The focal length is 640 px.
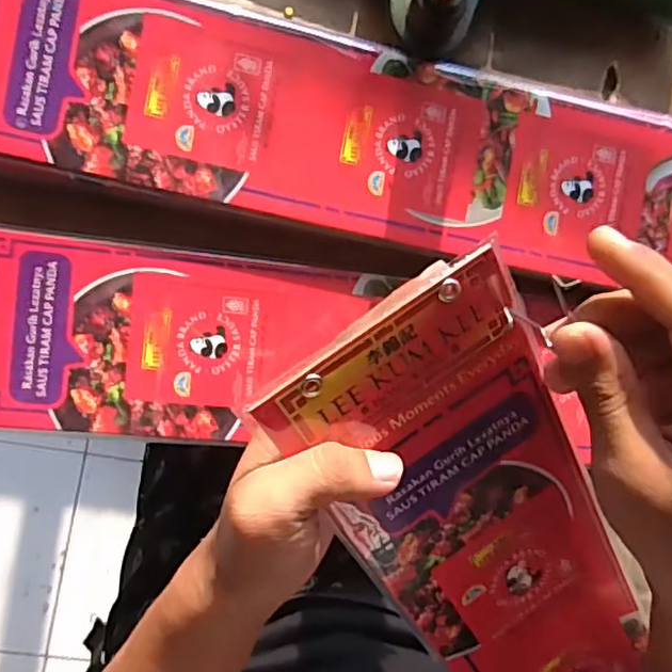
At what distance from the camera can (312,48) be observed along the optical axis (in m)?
0.381

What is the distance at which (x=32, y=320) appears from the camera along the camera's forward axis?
0.362 metres

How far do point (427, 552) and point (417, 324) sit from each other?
0.114m

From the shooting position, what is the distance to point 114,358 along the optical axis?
37.0 centimetres

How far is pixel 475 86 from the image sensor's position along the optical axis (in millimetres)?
394

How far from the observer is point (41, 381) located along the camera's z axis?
14.23 inches

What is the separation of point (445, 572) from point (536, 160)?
0.250m

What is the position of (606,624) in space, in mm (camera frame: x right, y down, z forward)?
(157, 167, 362)

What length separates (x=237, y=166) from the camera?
369mm

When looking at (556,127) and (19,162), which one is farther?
(556,127)

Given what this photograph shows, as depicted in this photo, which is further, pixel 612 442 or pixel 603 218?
pixel 603 218

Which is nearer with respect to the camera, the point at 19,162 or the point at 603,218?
the point at 19,162

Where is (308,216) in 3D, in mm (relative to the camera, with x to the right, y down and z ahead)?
(-16, -69, 377)

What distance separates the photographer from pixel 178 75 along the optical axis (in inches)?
14.45

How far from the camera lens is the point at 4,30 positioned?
0.351 meters

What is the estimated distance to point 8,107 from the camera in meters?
0.348

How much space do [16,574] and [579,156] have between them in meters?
1.030

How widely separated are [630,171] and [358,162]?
0.172 m

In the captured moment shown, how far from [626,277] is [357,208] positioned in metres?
0.188

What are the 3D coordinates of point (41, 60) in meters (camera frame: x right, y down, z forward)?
(-0.157, -0.146, 0.355)

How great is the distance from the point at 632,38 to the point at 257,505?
0.413 meters

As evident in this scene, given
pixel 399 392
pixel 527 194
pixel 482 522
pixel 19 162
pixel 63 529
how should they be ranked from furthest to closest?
1. pixel 63 529
2. pixel 527 194
3. pixel 19 162
4. pixel 482 522
5. pixel 399 392

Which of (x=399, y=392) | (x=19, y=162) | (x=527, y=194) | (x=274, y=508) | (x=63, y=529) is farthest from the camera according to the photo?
(x=63, y=529)
